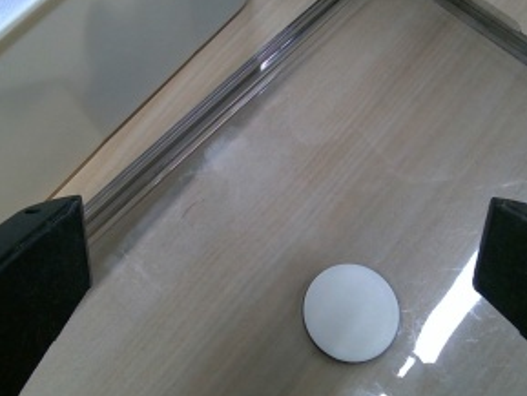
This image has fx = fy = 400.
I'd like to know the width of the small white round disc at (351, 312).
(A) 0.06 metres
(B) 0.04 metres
(B) 0.04 metres

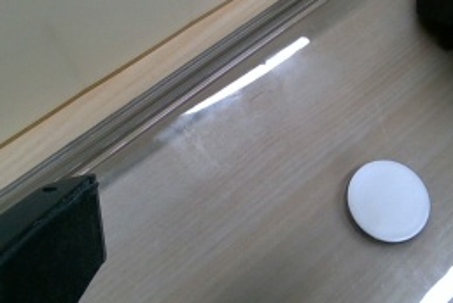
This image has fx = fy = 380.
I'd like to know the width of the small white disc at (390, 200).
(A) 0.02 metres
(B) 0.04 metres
(B) 0.04 metres

